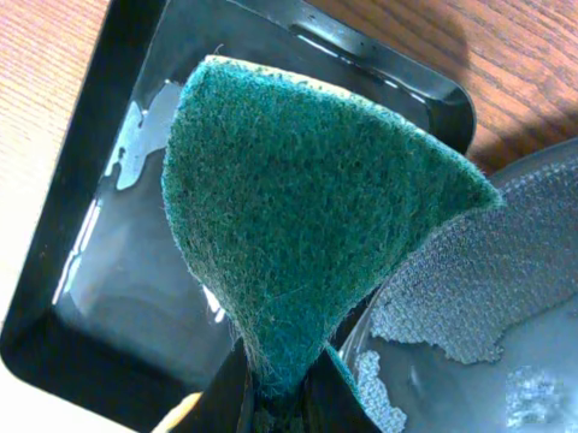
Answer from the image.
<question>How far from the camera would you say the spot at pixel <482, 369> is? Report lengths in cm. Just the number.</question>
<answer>27.2</answer>
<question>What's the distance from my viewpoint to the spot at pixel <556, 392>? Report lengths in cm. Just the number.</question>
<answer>27.3</answer>
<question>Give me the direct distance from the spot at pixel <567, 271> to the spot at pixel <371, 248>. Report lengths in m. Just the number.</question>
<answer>0.241</answer>
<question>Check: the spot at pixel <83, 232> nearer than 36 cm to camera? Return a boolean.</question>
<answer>True</answer>
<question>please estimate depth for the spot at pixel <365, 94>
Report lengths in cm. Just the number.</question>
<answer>22.7</answer>
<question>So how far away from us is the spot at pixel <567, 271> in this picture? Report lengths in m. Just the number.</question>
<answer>0.251</answer>
